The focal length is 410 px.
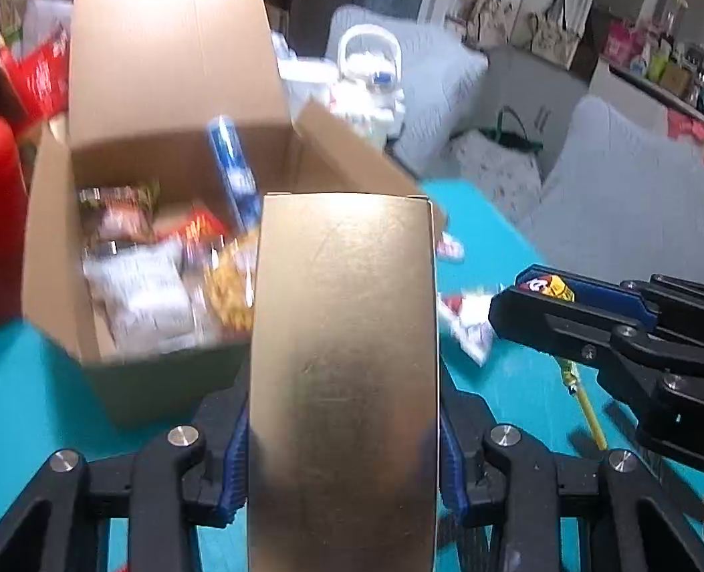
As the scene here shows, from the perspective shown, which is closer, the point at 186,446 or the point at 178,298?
the point at 186,446

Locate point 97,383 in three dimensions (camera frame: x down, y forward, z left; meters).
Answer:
(0.055, 0.184, 0.134)

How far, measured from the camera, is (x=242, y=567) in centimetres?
19.2

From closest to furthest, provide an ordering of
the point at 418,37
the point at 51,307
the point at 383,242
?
1. the point at 383,242
2. the point at 51,307
3. the point at 418,37

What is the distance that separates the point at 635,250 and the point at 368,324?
2.260 feet

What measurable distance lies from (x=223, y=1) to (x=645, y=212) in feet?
2.356

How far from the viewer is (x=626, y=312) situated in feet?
0.434

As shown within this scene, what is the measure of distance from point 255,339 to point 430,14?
2.046 metres

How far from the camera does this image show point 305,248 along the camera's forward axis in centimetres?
9.8

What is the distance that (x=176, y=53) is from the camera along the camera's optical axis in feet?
1.109

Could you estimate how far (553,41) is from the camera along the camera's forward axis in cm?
193.3

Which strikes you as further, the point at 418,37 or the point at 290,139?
the point at 418,37

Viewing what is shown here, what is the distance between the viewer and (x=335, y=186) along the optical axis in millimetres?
370

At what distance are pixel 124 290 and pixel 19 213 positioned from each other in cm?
10.3

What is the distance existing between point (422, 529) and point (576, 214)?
2.358ft

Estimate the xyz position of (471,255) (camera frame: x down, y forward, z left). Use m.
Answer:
(-0.033, 0.454, -0.136)

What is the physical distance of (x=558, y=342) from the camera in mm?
118

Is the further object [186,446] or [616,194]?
[616,194]

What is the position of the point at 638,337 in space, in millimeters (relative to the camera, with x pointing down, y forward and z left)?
(18, 103, -87)

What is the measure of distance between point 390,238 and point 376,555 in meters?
0.078

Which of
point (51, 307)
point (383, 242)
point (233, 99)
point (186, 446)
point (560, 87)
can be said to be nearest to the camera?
point (186, 446)

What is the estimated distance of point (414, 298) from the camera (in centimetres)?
9.7

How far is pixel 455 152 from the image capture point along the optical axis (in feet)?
5.546
